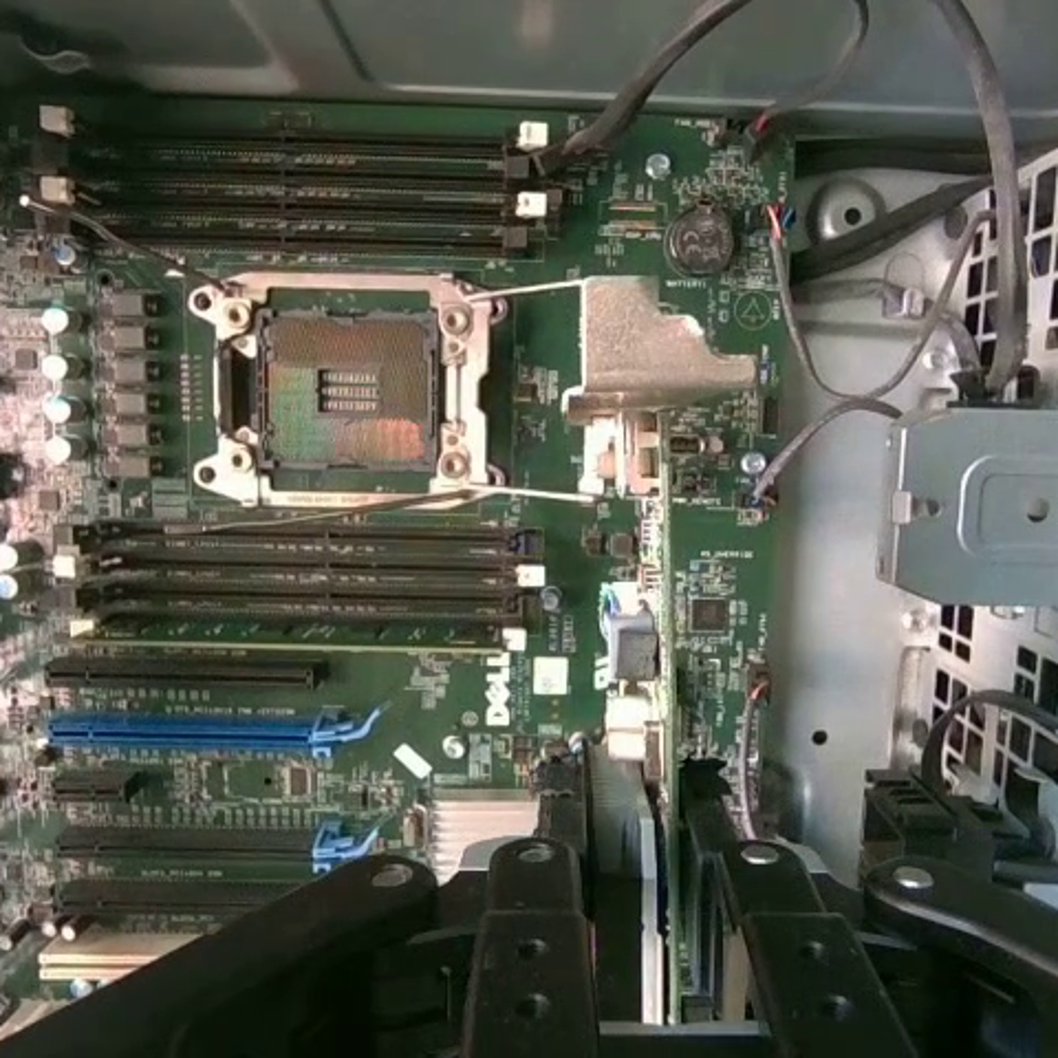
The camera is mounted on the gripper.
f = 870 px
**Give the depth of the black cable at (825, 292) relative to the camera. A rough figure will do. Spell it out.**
Thirty centimetres.

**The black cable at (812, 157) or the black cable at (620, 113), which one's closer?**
The black cable at (620, 113).

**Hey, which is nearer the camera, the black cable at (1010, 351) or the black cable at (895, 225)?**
The black cable at (1010, 351).

